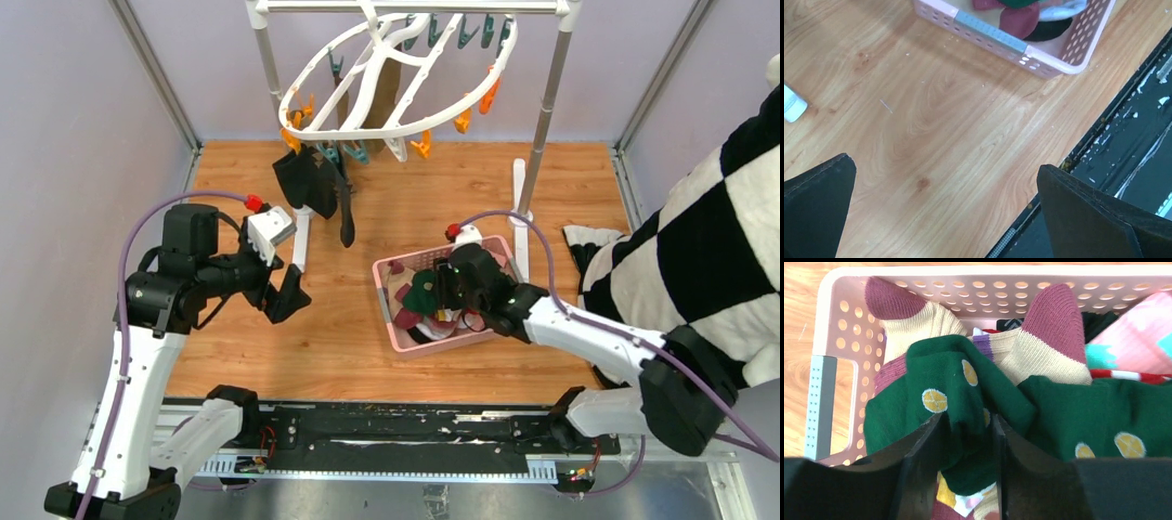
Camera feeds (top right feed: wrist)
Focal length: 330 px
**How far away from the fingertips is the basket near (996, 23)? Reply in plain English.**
Estimated at 27.7 cm.

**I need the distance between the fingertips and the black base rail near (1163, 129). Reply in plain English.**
About 39.9 cm.

